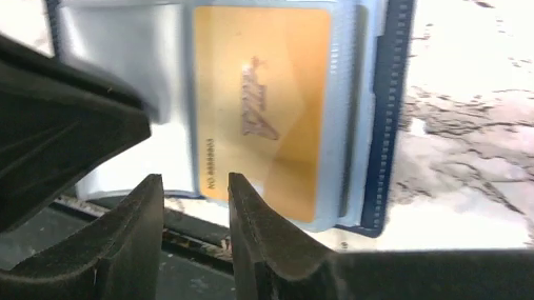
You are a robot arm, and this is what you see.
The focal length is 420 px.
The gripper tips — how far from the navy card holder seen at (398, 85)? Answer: 8.3 cm
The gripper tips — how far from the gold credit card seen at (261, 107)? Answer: 4.1 cm
